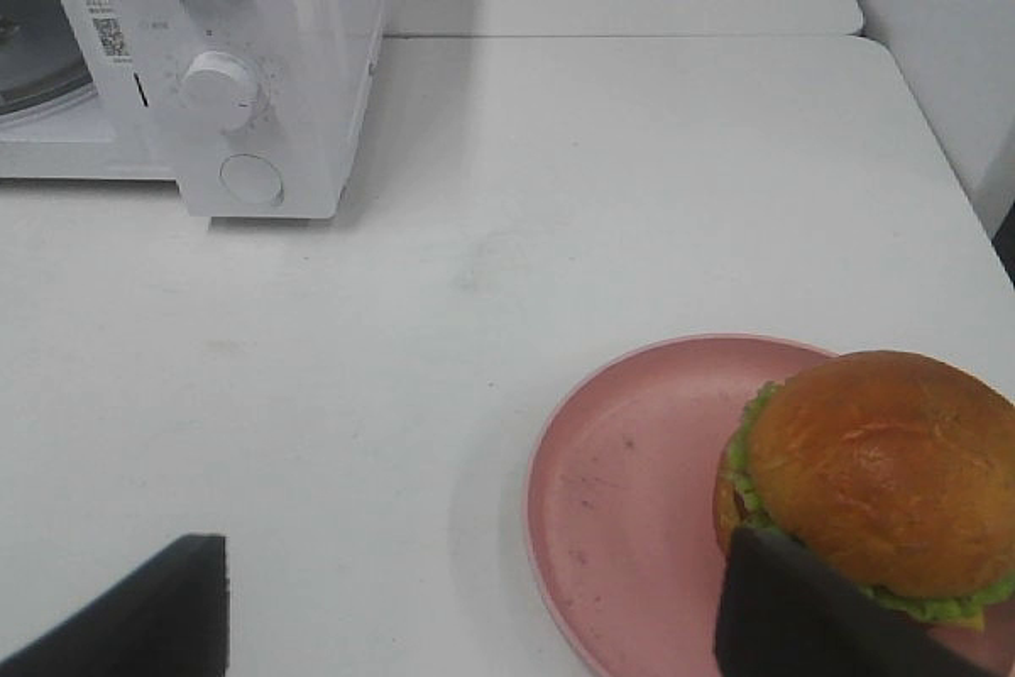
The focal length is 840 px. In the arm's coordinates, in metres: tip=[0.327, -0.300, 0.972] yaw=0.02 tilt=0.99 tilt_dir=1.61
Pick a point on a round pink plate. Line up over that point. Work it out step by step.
Round pink plate: pixel (626, 510)
Where the gripper would land: below the image
Offset right in the image ≈ 0.070 m
Offset up in the image ≈ 0.132 m
Image right, in the arm's axes = (cos(yaw), sin(yaw)) = (cos(0.02), sin(0.02)) = (1.000, 0.020)
Image up, in the arm's axes = (-sin(yaw), cos(yaw)) = (-0.020, 1.000)
Move = offset right · image right + offset up · image up = 0.070 · (1.000, 0.020) + 0.132 · (-0.020, 1.000) = (0.067, 0.133) m
New position = tip + move = (0.327, -0.300) + (0.067, 0.133) = (0.394, -0.167) m
Length of the move = √(0.067² + 0.133²) = 0.149 m
Lined up already (within 0.02 m)? 0.149 ≥ 0.02, so no
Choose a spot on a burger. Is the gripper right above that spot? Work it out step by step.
Burger: pixel (872, 476)
Where the gripper would land: below the image
Offset right in the image ≈ 0.139 m
Offset up in the image ≈ 0.098 m
Image right, in the arm's axes = (cos(yaw), sin(yaw)) = (cos(0.02), sin(0.02)) = (1.000, 0.020)
Image up, in the arm's axes = (-sin(yaw), cos(yaw)) = (-0.020, 1.000)
Move = offset right · image right + offset up · image up = 0.139 · (1.000, 0.020) + 0.098 · (-0.020, 1.000) = (0.137, 0.101) m
New position = tip + move = (0.327, -0.300) + (0.137, 0.101) = (0.464, -0.199) m
Length of the move = √(0.137² + 0.101²) = 0.170 m
Lined up (within 0.02 m)? 0.170 ≥ 0.02, so no
